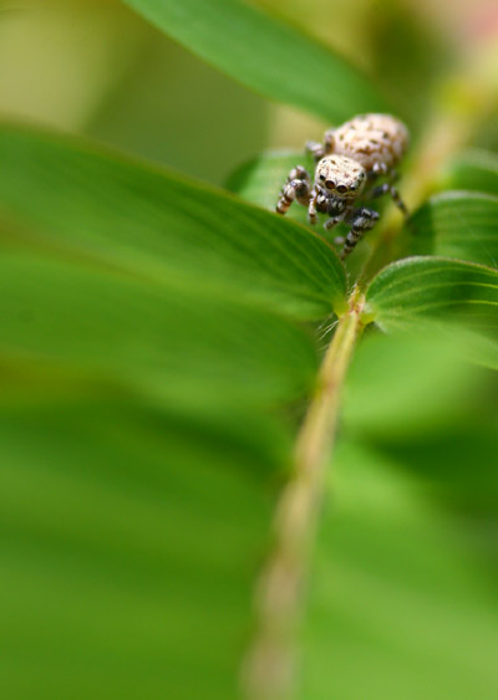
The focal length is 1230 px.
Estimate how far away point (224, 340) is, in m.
0.049
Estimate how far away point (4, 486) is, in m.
0.044
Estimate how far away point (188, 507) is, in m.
0.045
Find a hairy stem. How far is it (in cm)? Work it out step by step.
Location: (299, 526)
Edge pixels: (258, 698), (355, 291)
Size in the image = √((355 - 258)² + (698 - 291)²) = 418 px
True size ≈ 1.5 cm
Depth = focal length × true size / size in the image = 1230 × 1.5 / 418 = 4.4 cm
